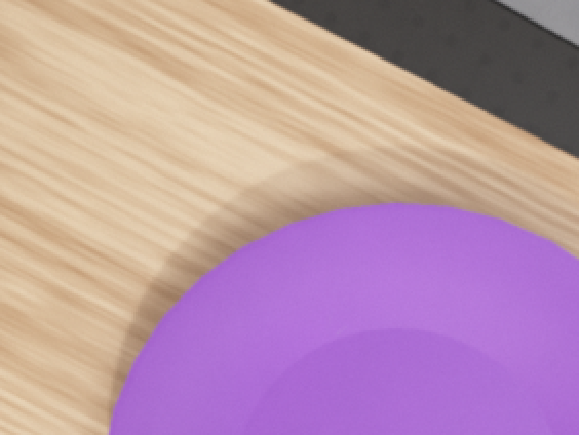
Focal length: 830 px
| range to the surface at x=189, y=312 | 29 centimeters |
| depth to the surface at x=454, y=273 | 29 centimeters |
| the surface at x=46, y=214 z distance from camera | 31 centimeters |
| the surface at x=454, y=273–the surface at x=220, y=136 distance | 10 centimeters |
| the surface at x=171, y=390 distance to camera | 29 centimeters |
